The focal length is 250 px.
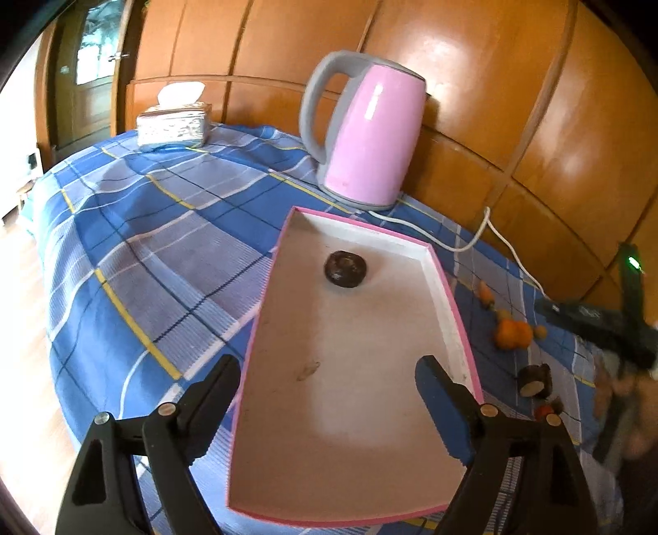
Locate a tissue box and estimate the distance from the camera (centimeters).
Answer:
[175, 124], 39.1 centimeters

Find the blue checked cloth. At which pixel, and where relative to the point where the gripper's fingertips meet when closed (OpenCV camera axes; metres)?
[144,255], offset (-0.194, -0.068, 0.086)

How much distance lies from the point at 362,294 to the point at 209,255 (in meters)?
0.166

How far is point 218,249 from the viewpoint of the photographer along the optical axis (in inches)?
10.11

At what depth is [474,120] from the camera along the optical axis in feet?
1.181

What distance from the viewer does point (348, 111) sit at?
297mm

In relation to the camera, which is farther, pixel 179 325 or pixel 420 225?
pixel 420 225

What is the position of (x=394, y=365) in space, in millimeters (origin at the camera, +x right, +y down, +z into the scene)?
(59, 69, 209)

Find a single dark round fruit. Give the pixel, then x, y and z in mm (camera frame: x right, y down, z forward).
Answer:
(346, 268), at (19, -17, 246)

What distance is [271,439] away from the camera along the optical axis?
0.469ft

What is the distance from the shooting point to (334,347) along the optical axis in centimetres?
20.7

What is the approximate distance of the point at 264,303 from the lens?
0.625 ft

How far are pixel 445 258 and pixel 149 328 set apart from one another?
39.3 cm

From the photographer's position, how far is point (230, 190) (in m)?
0.347

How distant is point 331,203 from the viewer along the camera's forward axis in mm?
376

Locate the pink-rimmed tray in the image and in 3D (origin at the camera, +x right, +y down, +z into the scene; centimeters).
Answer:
(448, 296), at (13.4, 1.1, 25.5)

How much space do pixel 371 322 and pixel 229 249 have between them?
0.169 meters

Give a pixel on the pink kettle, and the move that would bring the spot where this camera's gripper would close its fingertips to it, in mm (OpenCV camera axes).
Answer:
[370,136], offset (63, -249, 180)

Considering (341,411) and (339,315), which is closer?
(341,411)

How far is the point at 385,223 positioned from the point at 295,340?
25.7 cm

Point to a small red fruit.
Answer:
(545,410)

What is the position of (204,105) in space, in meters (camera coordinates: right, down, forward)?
(-0.280, -0.414, 0.417)

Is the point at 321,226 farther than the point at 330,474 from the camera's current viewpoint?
Yes
